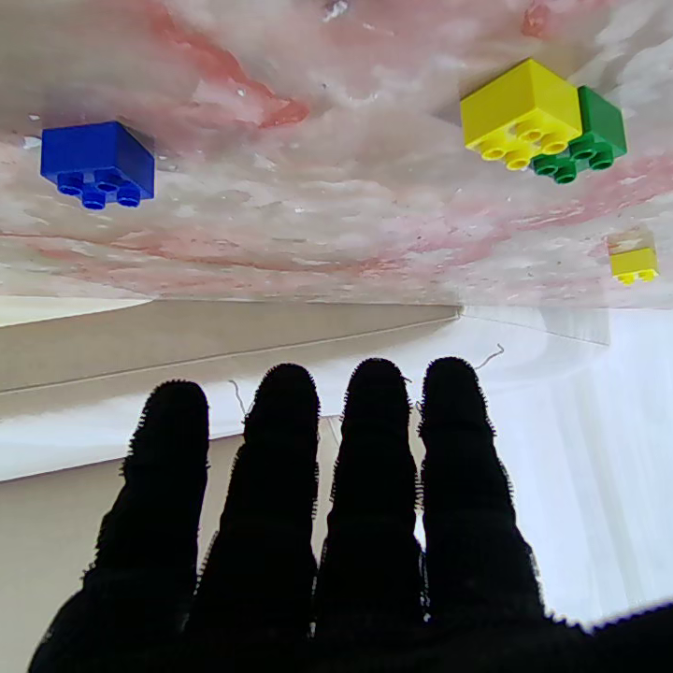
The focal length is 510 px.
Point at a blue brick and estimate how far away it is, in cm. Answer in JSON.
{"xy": [95, 162], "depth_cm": 19.6}
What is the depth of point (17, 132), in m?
0.20
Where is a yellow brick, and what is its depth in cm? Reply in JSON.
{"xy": [522, 124], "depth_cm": 18.3}
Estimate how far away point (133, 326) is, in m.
0.49
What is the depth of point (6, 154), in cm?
21.8
